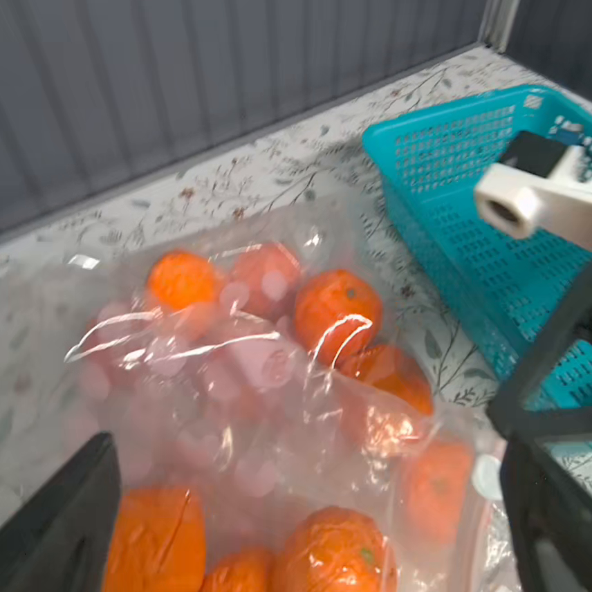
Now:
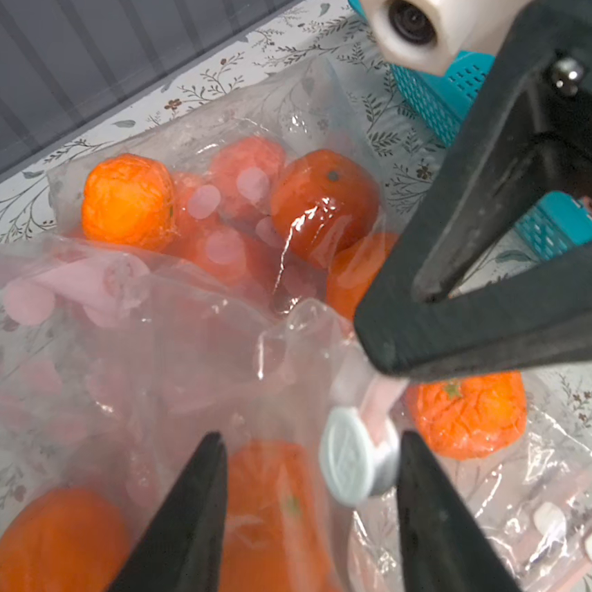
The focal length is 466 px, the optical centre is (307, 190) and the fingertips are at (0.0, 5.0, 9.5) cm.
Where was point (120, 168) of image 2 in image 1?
[180, 262]
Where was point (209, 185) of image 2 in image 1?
[239, 281]
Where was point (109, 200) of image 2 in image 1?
[172, 288]
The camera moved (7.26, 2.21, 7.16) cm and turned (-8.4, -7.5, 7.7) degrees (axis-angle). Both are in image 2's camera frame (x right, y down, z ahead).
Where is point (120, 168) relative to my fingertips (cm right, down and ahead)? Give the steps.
Match in image 1: (180, 262)
Lens distortion: small
Corrected for the turn = (180, 262) rotated by (8.4, 7.5, -7.7) degrees = (251, 204)
Disparity in x = 251 - 120 = 131 px
Pixels from centre = 251 - 307 = -56 px
Depth = (focal length · move right - pixels from centre · move ahead) / disparity = (466 · 7.26 - (-56) · 7.16) / 131 = (3383.16 - (-400.96)) / 131 = 3784.12 / 131 = 28.9 cm
Right of the camera = (x - centre x) · depth / focal length = (120 - 307) · 28.9 / 466 = -11.6 cm
Down from the camera = (y - centre y) · depth / focal length = (168 - 190) · 28.9 / 466 = -1.4 cm
Offset = (right, down, depth) - fingertips = (-11.6, -1.4, 28.9) - (0.0, 5.0, 9.5) = (-11.6, -6.4, 19.4) cm
Between the fingers? no
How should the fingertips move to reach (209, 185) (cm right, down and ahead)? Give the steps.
Match in image 1: (239, 281)
Lens distortion: small
Corrected for the turn = (239, 281) rotated by (8.4, 7.5, -7.7) degrees = (309, 215)
Disparity in x = 309 - 209 = 100 px
Pixels from centre = 309 - 307 = 2 px
Depth = (focal length · move right - pixels from centre · move ahead) / disparity = (466 · 7.26 - 2 · 7.16) / 100 = (3383.16 - 14.32) / 100 = 3368.84 / 100 = 33.7 cm
Right of the camera = (x - centre x) · depth / focal length = (209 - 307) · 33.7 / 466 = -7.1 cm
Down from the camera = (y - centre y) · depth / focal length = (185 - 190) · 33.7 / 466 = -0.4 cm
Offset = (right, down, depth) - fingertips = (-7.1, -0.4, 33.7) - (0.0, 5.0, 9.5) = (-7.1, -5.4, 24.2) cm
Between the fingers? no
